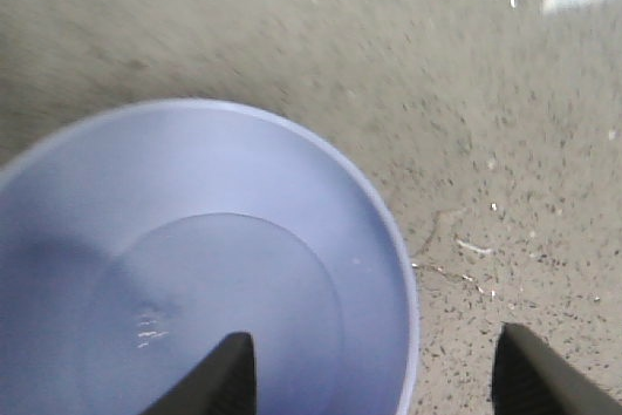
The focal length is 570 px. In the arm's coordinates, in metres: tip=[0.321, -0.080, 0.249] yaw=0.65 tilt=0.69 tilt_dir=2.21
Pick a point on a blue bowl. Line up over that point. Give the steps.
Blue bowl: pixel (172, 225)
Where the gripper would land: (380, 386)
Gap right in the picture ~ -0.086 m
Gap up in the picture ~ 0.069 m
Picture right, in the arm's axes = (cos(yaw), sin(yaw)) = (cos(0.65), sin(0.65)) = (0.796, 0.605)
Picture up, in the arm's axes = (-sin(yaw), cos(yaw)) = (-0.605, 0.796)
Move = gap right * picture right + gap up * picture up = -0.086 * (0.796, 0.605) + 0.069 * (-0.605, 0.796) = (-0.110, 0.003) m
Goal = tip + move = (0.321, -0.080) + (-0.110, 0.003) = (0.211, -0.077) m
Length of the move = sqrt((-0.110)**2 + 0.003**2) = 0.110 m
Lined up already (within 0.02 m)? 0.110 >= 0.02, so no
